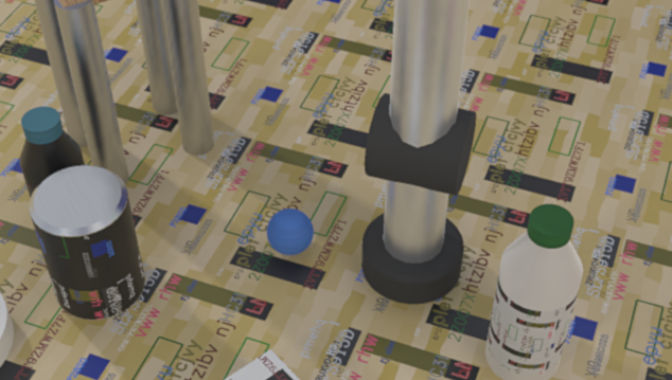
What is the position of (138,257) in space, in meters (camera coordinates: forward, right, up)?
(0.850, -0.159, -0.054)

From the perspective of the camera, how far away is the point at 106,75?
0.88m

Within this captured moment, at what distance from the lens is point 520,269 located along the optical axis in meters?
0.74

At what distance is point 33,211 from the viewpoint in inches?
31.21

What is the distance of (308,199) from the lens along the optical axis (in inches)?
37.46

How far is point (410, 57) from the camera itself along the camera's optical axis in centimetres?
70.9

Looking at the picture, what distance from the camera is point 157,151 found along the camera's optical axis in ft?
3.26

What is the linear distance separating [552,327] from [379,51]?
43.0 cm

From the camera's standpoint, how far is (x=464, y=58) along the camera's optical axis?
109.1 centimetres

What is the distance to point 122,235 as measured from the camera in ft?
2.65

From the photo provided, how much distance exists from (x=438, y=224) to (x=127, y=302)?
25.7 cm

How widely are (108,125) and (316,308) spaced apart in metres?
0.24

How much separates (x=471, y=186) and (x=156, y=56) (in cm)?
31.3

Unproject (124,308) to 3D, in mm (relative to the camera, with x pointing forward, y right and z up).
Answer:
(856, -171, -96)

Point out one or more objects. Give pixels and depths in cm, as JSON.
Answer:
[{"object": "ball", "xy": [289, 232], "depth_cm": 87.7}, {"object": "can", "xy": [88, 241], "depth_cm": 78.6}]
